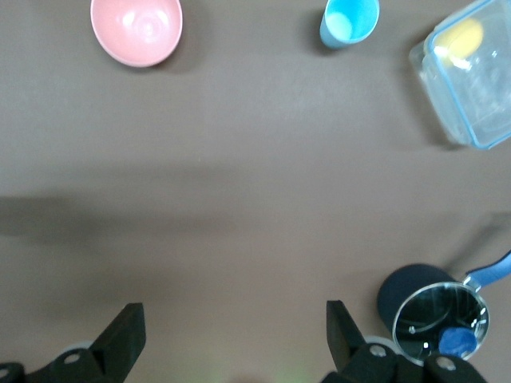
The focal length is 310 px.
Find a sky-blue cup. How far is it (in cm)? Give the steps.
Location: (350, 20)
Opposite edges: (321, 24), (375, 24)
Size in pixels = 375 - 321 = 54 px
Physical size ≈ 7.9 cm
Depth = focal length * physical size / size in pixels = 310 * 7.9 / 54 = 45.4 cm
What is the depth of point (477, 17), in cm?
45.8
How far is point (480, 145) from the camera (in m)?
0.483
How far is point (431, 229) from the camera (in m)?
0.591
